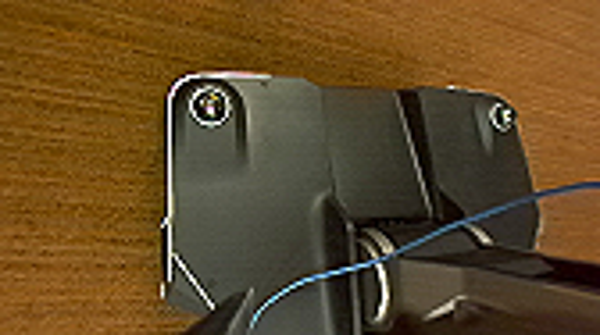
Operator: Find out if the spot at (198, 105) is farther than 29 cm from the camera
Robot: yep
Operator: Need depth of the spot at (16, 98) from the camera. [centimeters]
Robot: Around 58.4 cm.
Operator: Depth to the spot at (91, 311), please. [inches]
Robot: Its depth is about 20.5 in.
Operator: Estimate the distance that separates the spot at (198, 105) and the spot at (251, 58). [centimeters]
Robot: It comes to 29.9 cm.
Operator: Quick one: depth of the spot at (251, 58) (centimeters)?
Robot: 69.3 cm from the camera.
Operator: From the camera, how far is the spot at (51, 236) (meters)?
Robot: The spot at (51, 236) sits about 0.509 m away.
